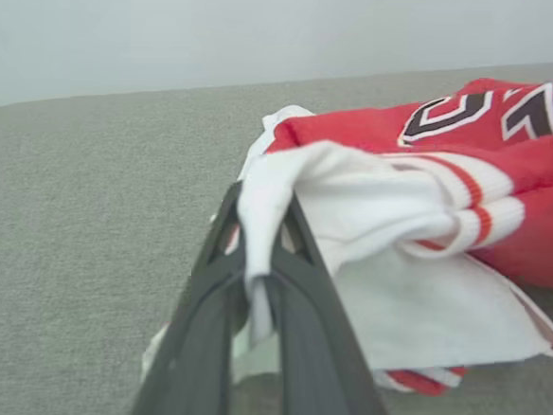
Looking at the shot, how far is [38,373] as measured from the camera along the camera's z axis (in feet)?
0.576

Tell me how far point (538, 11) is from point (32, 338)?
60.3cm

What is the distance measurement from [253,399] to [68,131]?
0.248m

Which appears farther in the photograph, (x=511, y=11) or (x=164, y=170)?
(x=511, y=11)

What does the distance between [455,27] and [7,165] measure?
1.607ft

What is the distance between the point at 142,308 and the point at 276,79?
40.1 cm

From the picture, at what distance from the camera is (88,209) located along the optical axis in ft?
0.809

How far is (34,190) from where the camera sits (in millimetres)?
265

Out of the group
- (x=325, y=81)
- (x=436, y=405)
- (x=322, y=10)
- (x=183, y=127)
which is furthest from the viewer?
(x=322, y=10)

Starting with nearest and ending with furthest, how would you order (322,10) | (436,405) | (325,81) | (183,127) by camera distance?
(436,405)
(183,127)
(325,81)
(322,10)

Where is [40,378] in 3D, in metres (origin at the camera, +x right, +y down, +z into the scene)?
(-0.091, 0.066, 0.174)

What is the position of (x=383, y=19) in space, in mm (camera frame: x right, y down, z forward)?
(121, -213, 512)

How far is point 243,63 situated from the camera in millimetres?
525

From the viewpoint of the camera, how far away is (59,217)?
245 millimetres

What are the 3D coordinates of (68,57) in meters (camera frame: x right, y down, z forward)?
(-0.236, -0.171, 0.497)

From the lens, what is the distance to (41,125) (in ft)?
1.112

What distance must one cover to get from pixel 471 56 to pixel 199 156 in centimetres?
42.0

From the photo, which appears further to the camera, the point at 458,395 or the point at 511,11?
the point at 511,11

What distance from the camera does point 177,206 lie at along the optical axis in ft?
0.803

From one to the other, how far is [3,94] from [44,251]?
1.273 feet

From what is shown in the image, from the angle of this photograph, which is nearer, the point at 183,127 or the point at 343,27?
the point at 183,127

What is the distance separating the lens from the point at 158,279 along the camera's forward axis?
0.207 m

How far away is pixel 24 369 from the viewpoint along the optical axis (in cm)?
17.7
